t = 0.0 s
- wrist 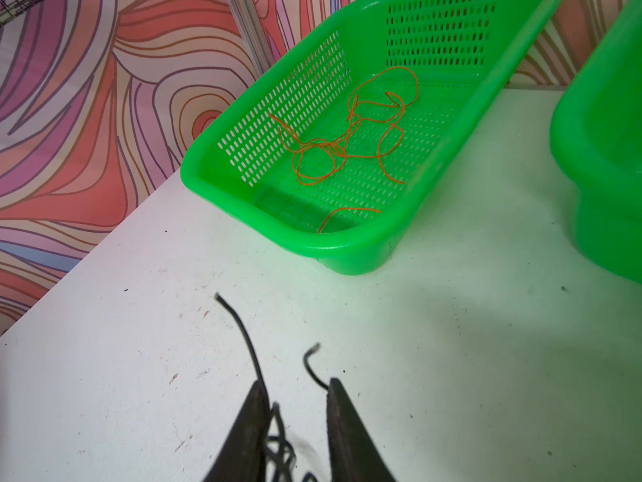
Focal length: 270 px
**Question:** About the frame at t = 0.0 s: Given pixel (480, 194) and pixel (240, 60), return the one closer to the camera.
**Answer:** Pixel (480, 194), I think.

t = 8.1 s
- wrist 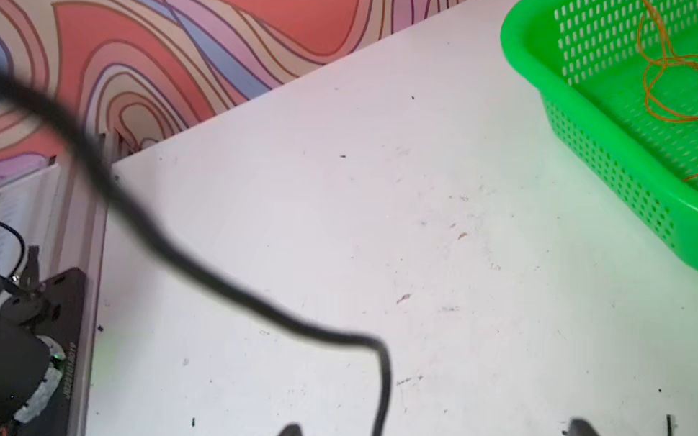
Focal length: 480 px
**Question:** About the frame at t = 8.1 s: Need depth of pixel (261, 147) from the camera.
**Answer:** Approximately 51.9 cm.

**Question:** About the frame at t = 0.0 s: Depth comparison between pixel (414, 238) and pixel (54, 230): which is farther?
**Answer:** Pixel (54, 230) is farther.

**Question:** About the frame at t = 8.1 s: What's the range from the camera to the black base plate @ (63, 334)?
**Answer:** 43.5 cm.

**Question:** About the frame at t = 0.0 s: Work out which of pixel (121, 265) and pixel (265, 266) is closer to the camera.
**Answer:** Pixel (265, 266) is closest.

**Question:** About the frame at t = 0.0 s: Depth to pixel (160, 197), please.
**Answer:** The camera is 45.2 cm from pixel (160, 197).

